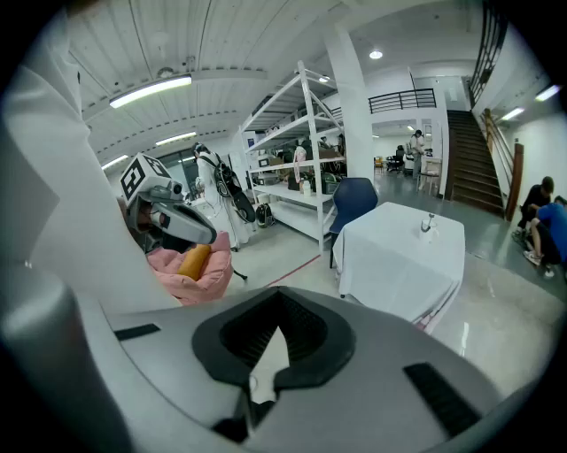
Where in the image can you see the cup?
(427, 225)

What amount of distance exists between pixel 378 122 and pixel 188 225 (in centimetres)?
771.3

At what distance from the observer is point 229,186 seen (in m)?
1.60

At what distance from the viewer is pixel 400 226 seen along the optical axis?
63.7 cm

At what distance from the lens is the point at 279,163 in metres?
1.88

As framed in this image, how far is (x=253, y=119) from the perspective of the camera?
1.78 m

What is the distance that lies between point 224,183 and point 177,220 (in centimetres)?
148.0

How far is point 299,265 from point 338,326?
1463 mm

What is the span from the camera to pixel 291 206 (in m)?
2.64

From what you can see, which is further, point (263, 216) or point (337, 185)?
point (263, 216)

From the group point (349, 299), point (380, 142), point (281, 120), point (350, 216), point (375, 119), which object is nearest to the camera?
point (349, 299)

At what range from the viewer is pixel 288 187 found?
2063 millimetres

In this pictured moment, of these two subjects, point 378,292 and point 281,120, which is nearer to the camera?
point 378,292

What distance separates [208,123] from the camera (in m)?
3.35

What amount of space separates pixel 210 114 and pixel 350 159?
3924 millimetres

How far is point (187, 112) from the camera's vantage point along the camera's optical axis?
7.640 feet

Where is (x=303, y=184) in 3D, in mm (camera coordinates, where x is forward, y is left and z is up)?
(1599, -257, 484)

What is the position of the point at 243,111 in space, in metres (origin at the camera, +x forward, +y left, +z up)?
(3.241, 1.173, 3.352)
